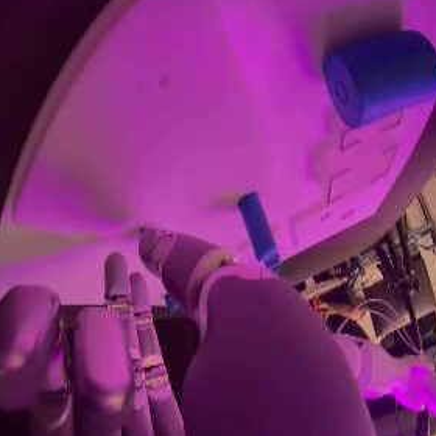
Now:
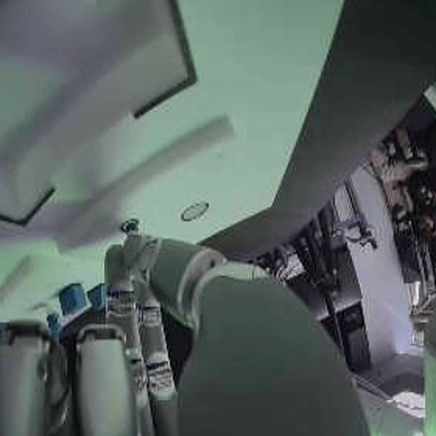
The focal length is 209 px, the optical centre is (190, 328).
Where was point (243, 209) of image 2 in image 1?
[361, 217]
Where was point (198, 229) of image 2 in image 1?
[337, 228]
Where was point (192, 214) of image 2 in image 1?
[344, 217]
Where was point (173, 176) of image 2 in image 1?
[353, 198]
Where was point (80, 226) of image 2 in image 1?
[311, 214]
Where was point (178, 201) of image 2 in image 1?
[345, 210]
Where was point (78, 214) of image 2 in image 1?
[315, 207]
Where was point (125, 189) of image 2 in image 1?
[337, 200]
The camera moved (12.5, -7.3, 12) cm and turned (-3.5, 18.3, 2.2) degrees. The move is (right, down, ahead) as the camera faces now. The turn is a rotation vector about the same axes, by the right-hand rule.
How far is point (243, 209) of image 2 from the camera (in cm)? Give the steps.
Same point in image 1: (361, 217)
Lens distortion: too large to triangulate
Depth by eye ≈ 20.3 cm
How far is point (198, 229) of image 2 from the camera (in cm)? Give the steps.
Same point in image 1: (337, 228)
Lens distortion: too large to triangulate
Depth by eye ≈ 20.0 cm
